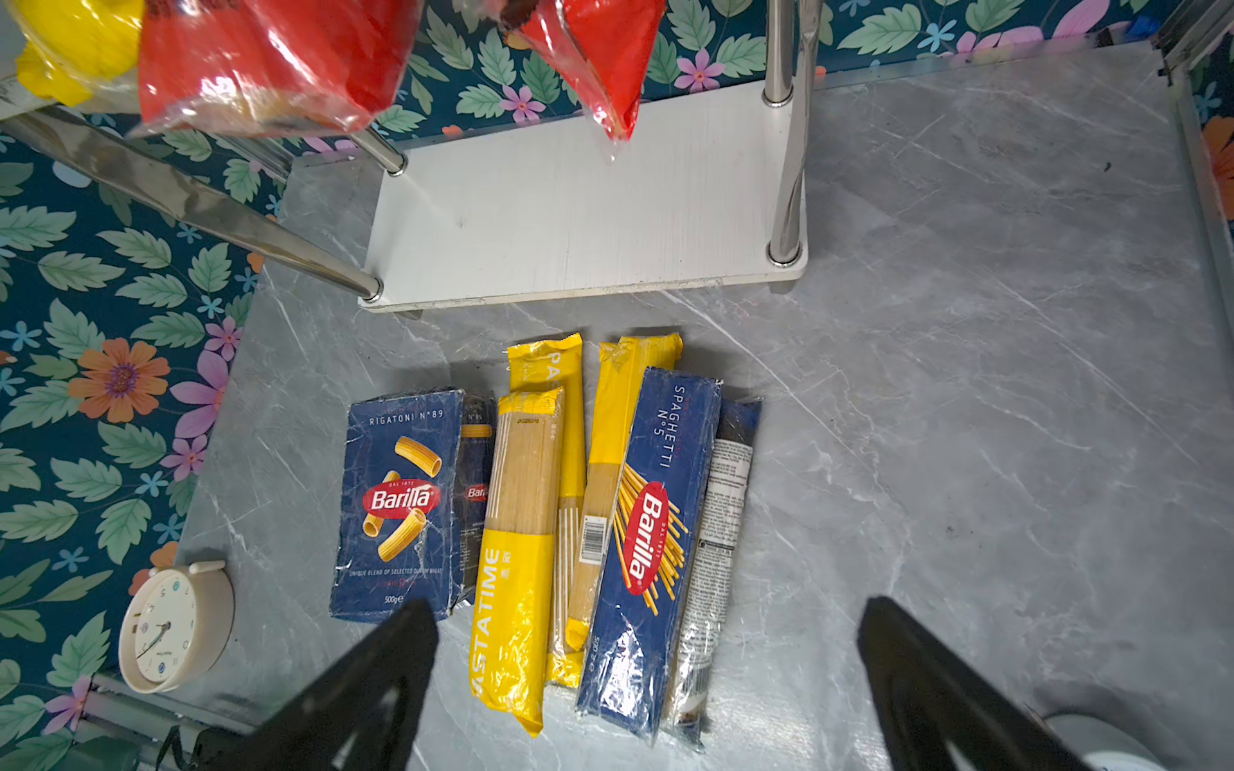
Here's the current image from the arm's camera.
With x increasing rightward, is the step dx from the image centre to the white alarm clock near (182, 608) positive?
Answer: no
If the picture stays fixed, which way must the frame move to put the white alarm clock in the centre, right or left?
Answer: left
